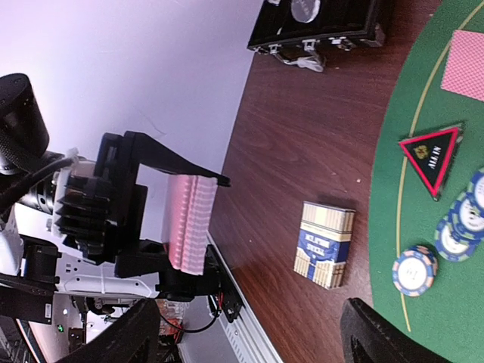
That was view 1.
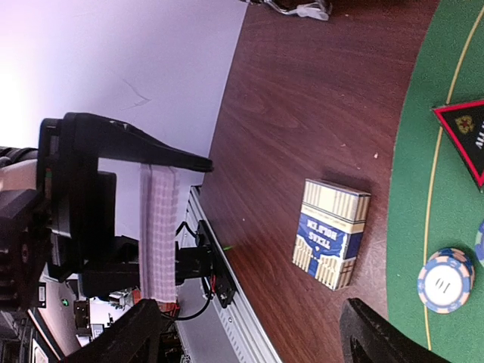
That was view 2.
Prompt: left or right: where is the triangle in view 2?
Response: right

